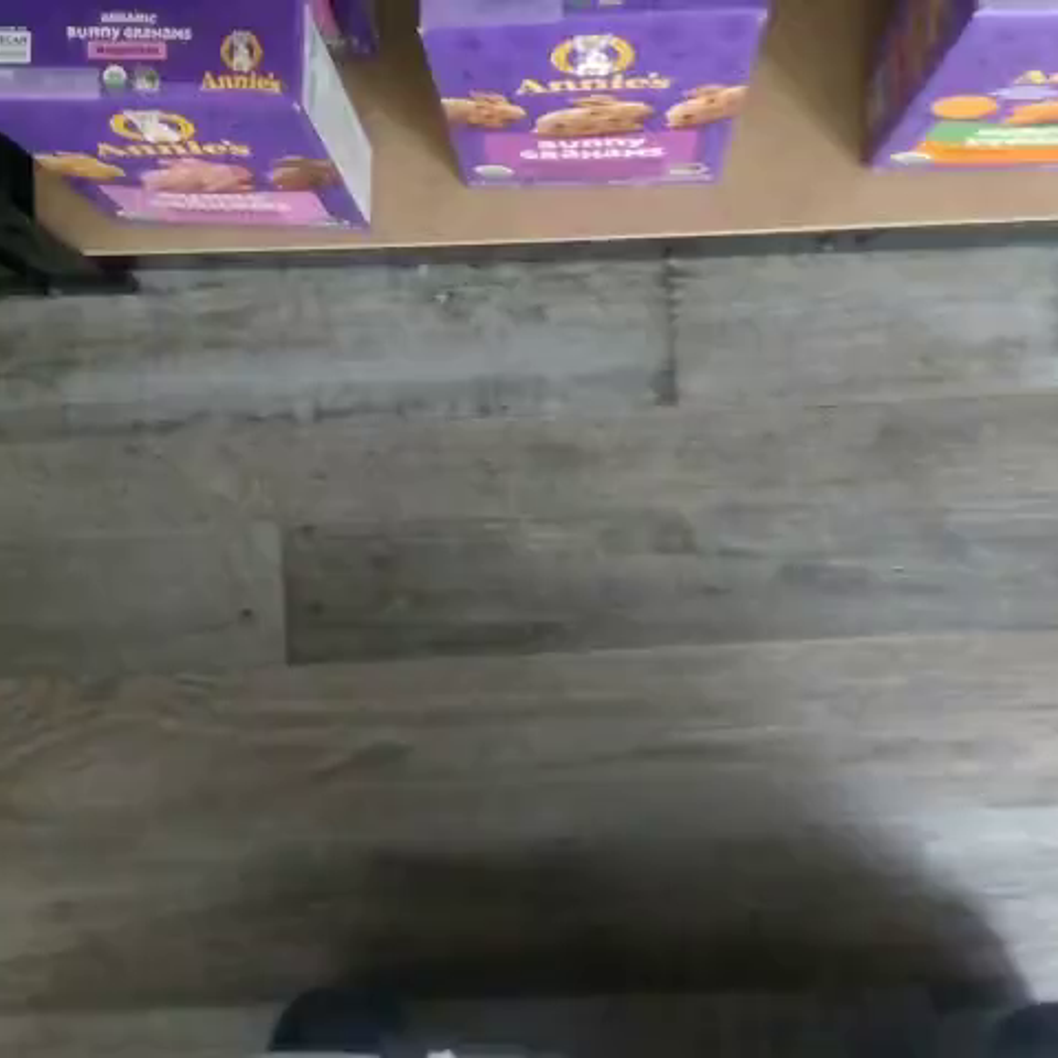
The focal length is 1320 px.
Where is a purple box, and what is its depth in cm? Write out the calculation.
Pixel: (560, 89)
Edge pixels: (439, 92), (746, 92)
Size in the image = 746 - 439 = 307 px
Physical size ≈ 13.8 cm
Distance = focal length × physical size / size in the image = 1320 × 13.8 / 307 = 59.3 cm
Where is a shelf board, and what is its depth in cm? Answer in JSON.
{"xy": [796, 177], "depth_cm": 72.7}
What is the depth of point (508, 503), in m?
0.791
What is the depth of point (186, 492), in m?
0.800
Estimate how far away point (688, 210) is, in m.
0.729
